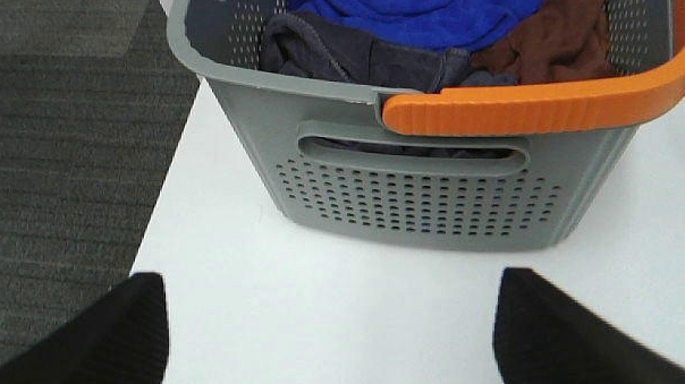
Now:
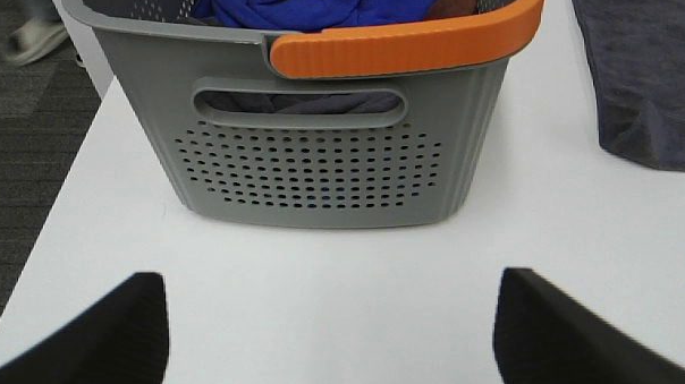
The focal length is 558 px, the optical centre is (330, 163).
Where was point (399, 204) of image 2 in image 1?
[505, 234]
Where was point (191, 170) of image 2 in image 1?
[289, 189]
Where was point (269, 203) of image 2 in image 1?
[366, 223]
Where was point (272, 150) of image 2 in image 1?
[374, 183]
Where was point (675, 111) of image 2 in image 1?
out of view
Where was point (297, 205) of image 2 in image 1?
[395, 227]
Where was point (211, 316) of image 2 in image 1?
[307, 330]
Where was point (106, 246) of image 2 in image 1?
[206, 247]
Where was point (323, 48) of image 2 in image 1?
[442, 110]
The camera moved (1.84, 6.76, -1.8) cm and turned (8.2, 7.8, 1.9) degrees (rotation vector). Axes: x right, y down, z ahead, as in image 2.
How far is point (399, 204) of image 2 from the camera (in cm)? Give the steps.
Match in image 1: (505, 234)
Lens distortion: small
Without the rotation = (505, 234) rotated by (-8.2, -7.8, -1.9) degrees = (432, 309)
Shift in y = 309 - 204 = 105 px
Pixels from centre = 309 - 163 = 146 px
Depth = (focal length * move down - pixels from centre * move ahead) / shift = (558 * 6.76 - 146 * (-1.8)) / 105 = (3772.08 - (-262.8)) / 105 = 4034.88 / 105 = 38.4 cm
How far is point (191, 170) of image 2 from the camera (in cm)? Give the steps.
Match in image 1: (289, 189)
Lens distortion: small
Without the rotation = (289, 189) rotated by (-8.2, -7.8, -1.9) degrees = (212, 274)
Shift in y = 274 - 170 = 104 px
Pixels from centre = 274 - 163 = 111 px
Depth = (focal length * move down - pixels from centre * move ahead) / shift = (558 * 6.76 - 111 * (-1.8)) / 104 = (3772.08 - (-199.8)) / 104 = 3971.88 / 104 = 38.2 cm
